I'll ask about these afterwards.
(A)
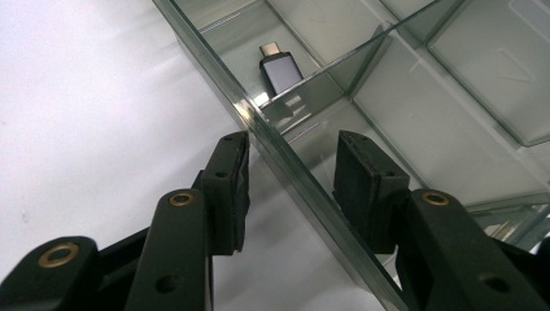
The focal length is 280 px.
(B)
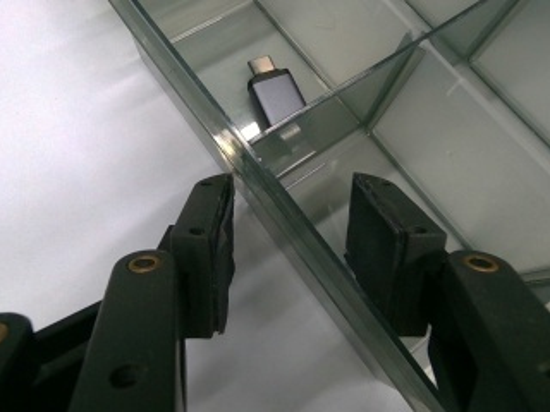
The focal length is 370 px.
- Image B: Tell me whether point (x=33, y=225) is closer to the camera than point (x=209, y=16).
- Yep.
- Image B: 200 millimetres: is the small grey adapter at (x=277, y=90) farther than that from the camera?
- Nope.
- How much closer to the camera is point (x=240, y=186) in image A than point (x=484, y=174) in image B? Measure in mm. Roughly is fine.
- 20 millimetres.
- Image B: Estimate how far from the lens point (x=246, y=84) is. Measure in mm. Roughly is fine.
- 124 millimetres.
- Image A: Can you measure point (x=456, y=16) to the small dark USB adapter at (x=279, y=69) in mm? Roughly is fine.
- 73 millimetres.
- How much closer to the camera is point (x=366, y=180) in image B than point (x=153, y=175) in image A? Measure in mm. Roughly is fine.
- 22 millimetres.
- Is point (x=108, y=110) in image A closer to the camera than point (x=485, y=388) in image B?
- Nope.
